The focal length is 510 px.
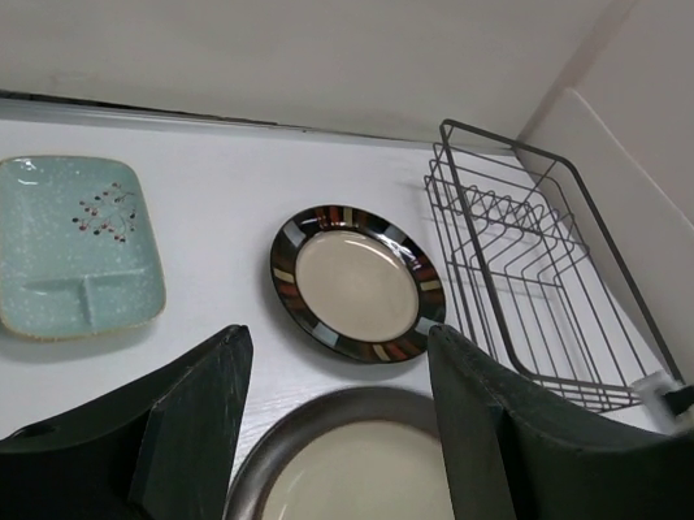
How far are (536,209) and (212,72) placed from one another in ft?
1.914

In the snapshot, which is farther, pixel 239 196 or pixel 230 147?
pixel 230 147

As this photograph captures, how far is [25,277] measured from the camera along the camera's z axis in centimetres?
45.8

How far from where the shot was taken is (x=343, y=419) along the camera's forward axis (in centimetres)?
38.6

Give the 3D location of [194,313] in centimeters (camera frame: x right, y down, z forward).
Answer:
(-15.1, 5.4, 50.4)

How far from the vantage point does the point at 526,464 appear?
6.3 cm

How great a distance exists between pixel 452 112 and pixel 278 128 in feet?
1.049

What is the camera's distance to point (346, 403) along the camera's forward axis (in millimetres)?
386

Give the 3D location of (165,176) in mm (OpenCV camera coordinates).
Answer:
(-211, -97, 599)

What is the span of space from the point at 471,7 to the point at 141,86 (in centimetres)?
46.2

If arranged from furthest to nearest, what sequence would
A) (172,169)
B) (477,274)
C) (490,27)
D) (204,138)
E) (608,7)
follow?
(608,7) > (490,27) > (477,274) > (204,138) > (172,169)

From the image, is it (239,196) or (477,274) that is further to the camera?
(477,274)

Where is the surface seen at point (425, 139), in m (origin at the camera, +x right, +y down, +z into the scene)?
(0.141, -0.215, 0.916)

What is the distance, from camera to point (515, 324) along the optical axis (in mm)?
688

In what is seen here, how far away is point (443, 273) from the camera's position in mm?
688

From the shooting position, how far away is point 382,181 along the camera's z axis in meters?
0.760

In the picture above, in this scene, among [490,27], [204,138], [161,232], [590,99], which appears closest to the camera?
[161,232]

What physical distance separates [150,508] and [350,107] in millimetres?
767

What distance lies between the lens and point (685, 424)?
0.708 m

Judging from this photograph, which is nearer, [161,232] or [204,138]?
[161,232]

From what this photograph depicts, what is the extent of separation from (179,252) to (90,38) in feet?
0.862

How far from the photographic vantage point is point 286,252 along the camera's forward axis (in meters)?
0.573

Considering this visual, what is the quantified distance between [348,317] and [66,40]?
43.3 cm
